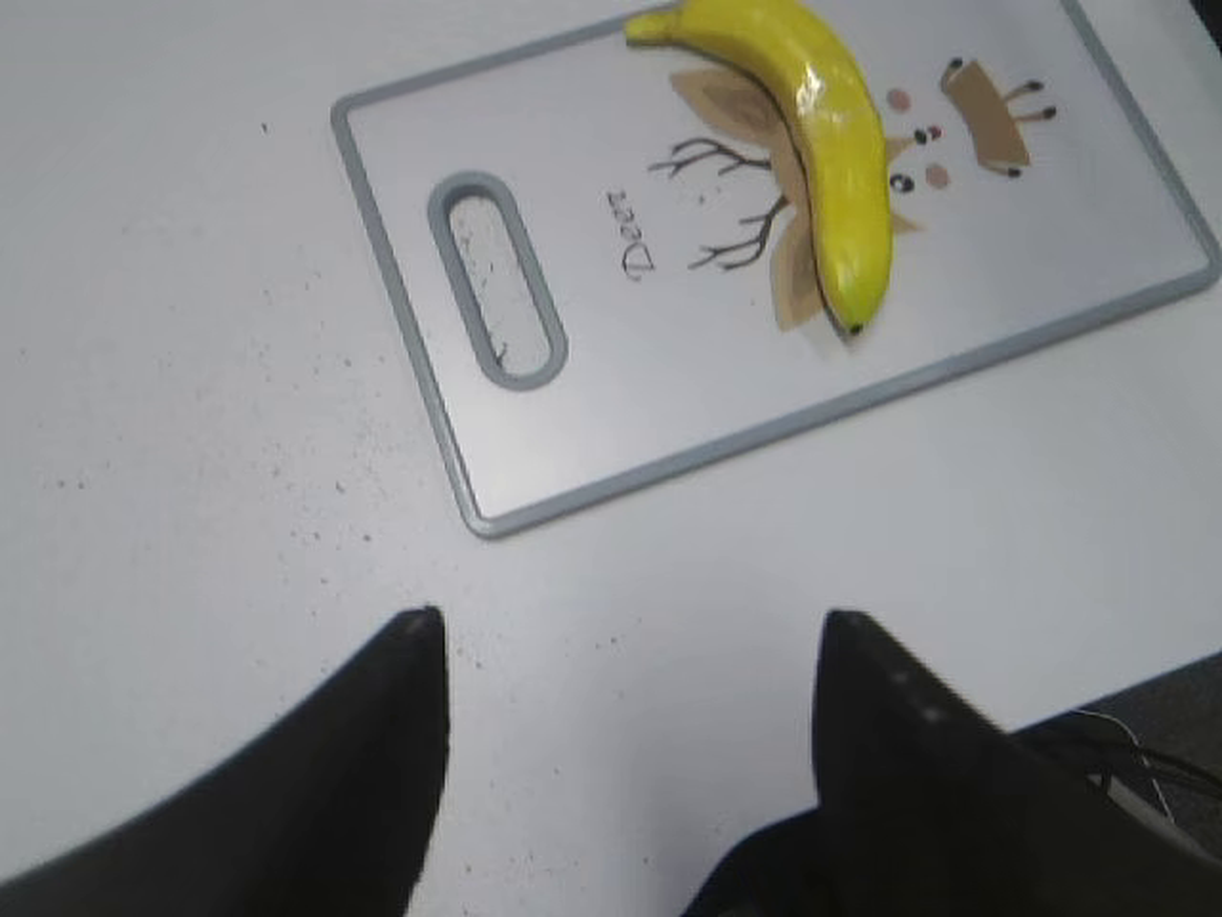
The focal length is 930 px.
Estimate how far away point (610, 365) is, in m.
0.394
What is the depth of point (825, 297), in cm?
39.8
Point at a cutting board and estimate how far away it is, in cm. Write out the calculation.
Pixel: (587, 230)
Opposite edges: (400, 323), (1121, 83)
Apparent size = sqrt((1121 - 400)^2 + (323 - 83)^2) = 760 px
Actual size ≈ 33.5 cm
Distance = focal length * actual size / apparent size = 930 * 33.5 / 760 = 41.0 cm
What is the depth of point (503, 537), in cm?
38.4
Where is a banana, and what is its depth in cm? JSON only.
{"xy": [774, 39], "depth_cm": 39.1}
